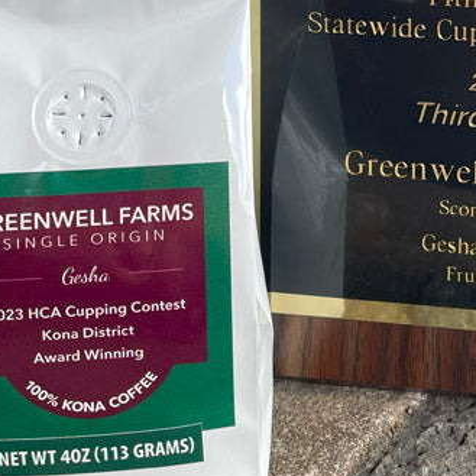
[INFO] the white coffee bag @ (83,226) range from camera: 40.5 centimetres
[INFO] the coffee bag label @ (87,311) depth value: 40.6 centimetres
